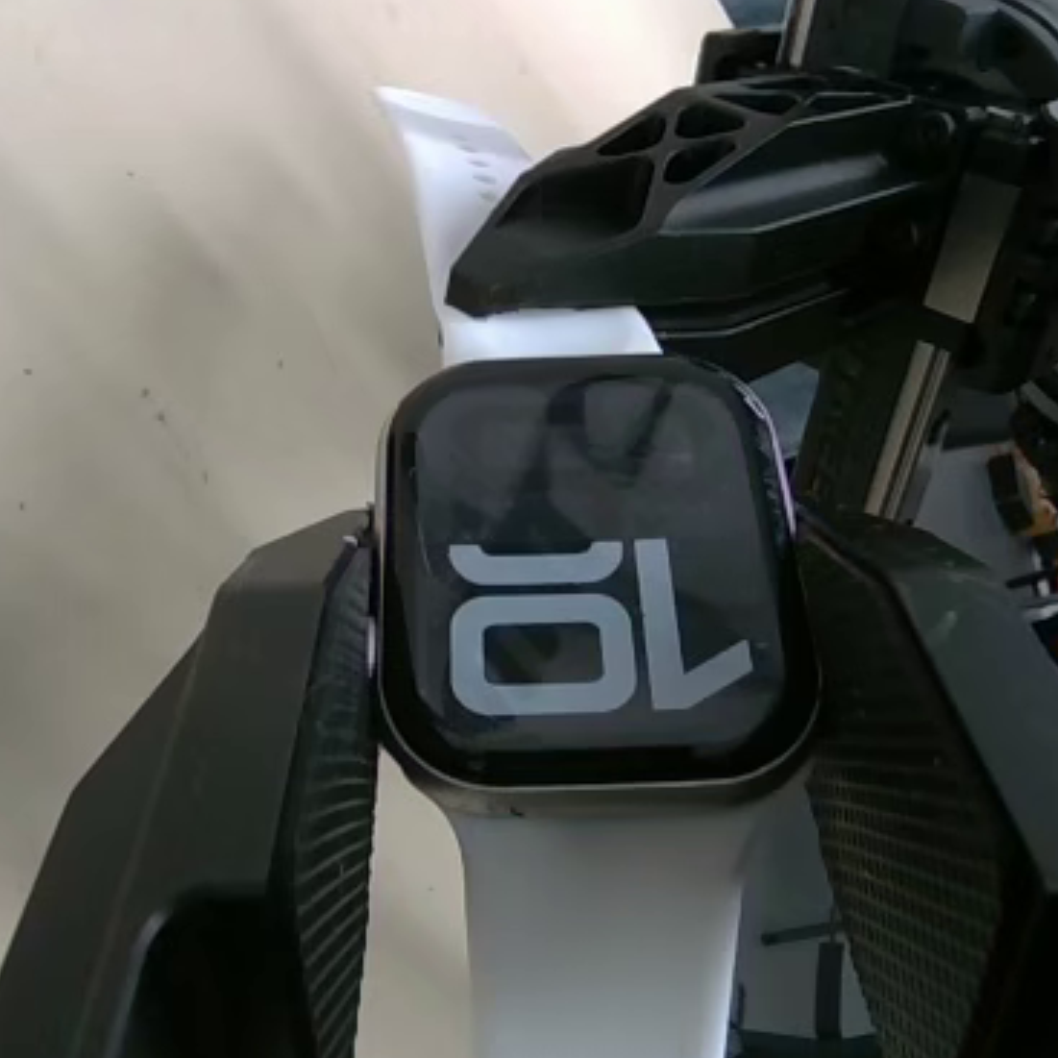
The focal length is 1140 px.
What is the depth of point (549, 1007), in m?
0.09
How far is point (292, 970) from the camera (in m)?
0.06
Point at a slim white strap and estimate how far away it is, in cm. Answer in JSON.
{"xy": [601, 918], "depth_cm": 8.9}
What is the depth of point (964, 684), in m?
0.07
